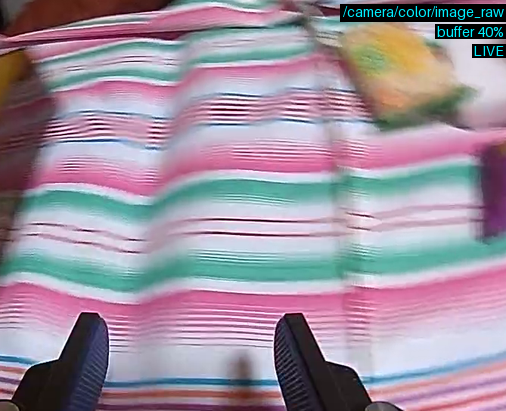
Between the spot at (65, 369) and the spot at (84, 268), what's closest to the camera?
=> The spot at (65, 369).
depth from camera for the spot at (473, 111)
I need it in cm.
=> Roughly 23.7 centimetres.
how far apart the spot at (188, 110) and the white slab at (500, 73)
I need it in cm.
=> Roughly 19.5 centimetres.
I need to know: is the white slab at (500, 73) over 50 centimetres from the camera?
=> No.
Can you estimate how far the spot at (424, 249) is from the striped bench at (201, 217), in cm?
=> Roughly 10.5 centimetres.
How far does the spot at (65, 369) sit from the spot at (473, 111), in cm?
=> Roughly 23.7 centimetres.
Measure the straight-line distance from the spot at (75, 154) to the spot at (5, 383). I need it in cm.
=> Roughly 15.1 centimetres.
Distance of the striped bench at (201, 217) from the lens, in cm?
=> Roughly 22.2 centimetres.
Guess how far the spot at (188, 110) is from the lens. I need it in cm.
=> Roughly 28.7 centimetres.
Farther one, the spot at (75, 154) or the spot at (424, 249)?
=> The spot at (75, 154).
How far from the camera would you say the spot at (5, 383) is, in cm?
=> Roughly 16.9 centimetres.
